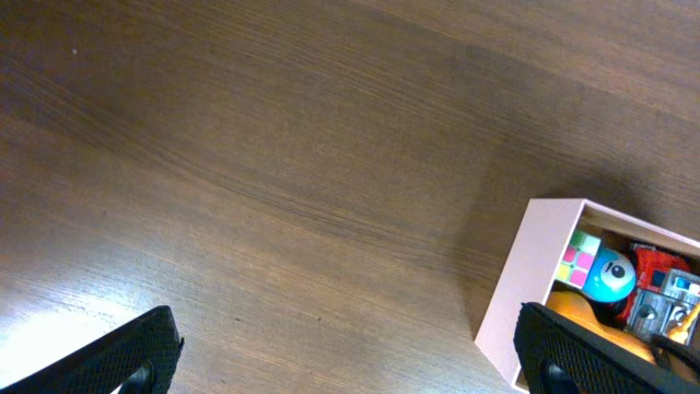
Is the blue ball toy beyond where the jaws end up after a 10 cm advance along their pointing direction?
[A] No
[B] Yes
B
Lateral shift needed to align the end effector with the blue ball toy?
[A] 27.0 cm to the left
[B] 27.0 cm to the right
B
